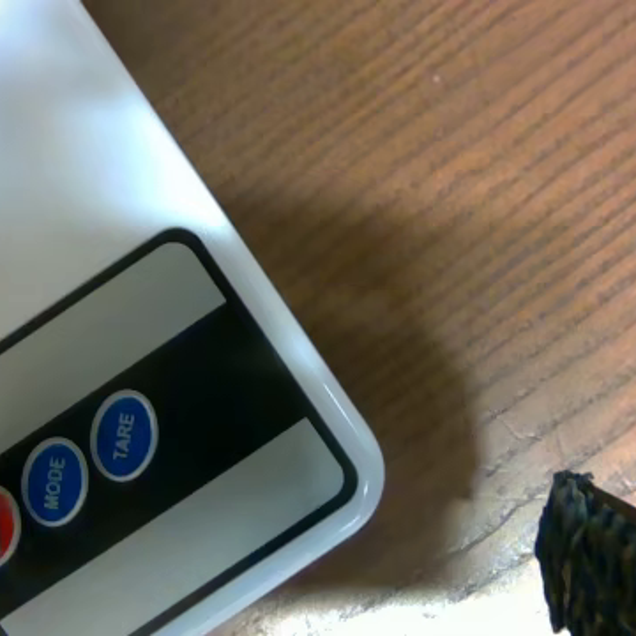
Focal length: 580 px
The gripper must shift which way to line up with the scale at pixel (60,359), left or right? Left
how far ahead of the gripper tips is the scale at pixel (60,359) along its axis Roughly 1.0 cm
